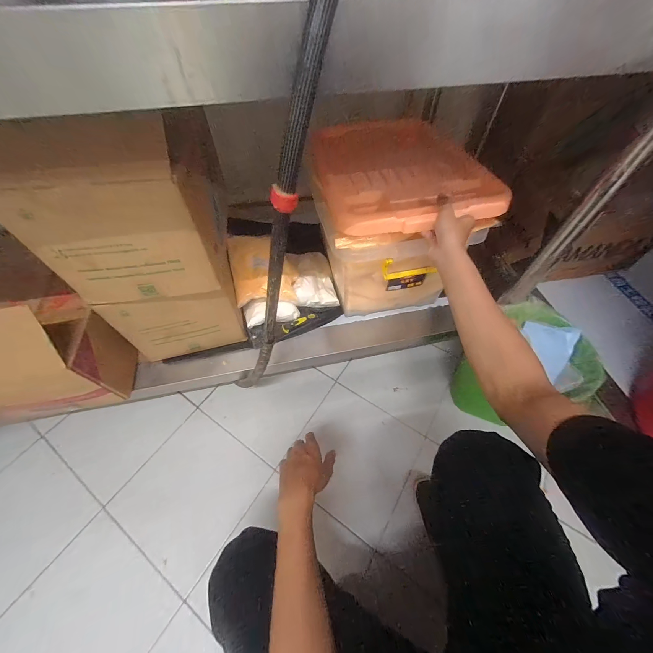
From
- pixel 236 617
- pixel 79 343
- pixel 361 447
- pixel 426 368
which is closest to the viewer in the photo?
pixel 236 617

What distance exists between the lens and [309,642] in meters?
0.32

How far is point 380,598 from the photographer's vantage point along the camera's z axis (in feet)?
1.86

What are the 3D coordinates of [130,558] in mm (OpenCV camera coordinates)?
(-483, 571, 676)

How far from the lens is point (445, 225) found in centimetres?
47.2

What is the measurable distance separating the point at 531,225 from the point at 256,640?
111.1 cm

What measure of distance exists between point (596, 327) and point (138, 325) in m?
1.35

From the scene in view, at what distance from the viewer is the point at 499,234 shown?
91.5cm

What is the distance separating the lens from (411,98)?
0.75 m

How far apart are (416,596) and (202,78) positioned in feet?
3.84

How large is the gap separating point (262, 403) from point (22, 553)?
2.654 feet

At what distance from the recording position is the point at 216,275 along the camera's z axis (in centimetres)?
52.2

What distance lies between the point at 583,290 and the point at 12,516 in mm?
1910

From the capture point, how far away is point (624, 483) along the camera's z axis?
257 millimetres

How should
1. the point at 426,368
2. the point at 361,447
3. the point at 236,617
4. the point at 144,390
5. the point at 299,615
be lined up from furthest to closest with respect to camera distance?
the point at 426,368 → the point at 361,447 → the point at 144,390 → the point at 236,617 → the point at 299,615

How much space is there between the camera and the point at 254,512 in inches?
26.69

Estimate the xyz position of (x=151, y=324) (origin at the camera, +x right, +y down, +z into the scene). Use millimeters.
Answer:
(-380, -5, 598)

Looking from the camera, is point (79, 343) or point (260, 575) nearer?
point (260, 575)

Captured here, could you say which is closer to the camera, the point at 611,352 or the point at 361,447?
the point at 361,447

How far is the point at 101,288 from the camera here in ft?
1.59

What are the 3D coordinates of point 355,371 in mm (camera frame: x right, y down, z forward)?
(97, 149, 909)

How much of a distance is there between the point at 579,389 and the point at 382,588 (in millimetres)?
614

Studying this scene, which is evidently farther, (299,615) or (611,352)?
(611,352)
